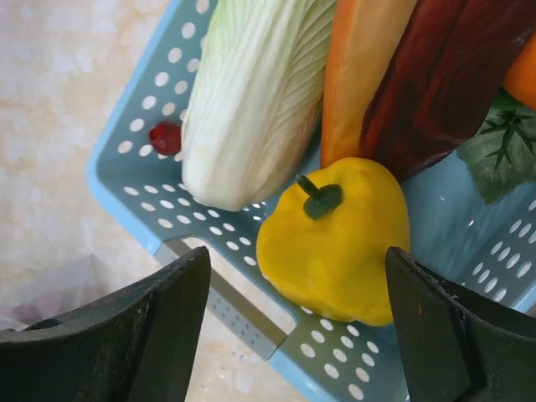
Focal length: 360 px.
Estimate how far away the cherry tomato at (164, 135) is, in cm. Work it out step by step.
Real size ≈ 2.0 cm
Edges: (164, 121), (164, 155)
Size in the image = 155 − 121 = 34 px
Depth = focal length × real size / size in the image = 360 × 2.0 / 34 = 21.2 cm
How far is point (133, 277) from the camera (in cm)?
29.9
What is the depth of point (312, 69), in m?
0.166
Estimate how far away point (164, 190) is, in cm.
22.7
